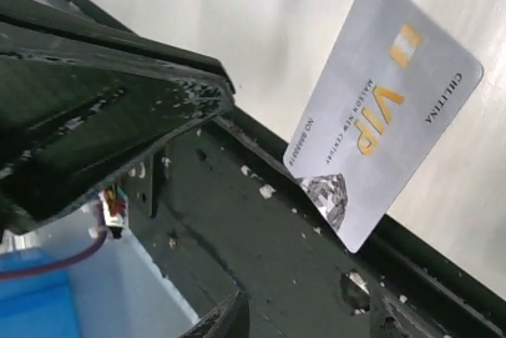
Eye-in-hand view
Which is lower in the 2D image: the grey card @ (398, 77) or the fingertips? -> In the 2D image, the fingertips appear lower than the grey card @ (398, 77).
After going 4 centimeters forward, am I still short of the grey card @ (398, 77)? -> Yep.
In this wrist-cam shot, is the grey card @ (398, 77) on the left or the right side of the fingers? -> To bring the tool in line with the grey card @ (398, 77), nudge it right.
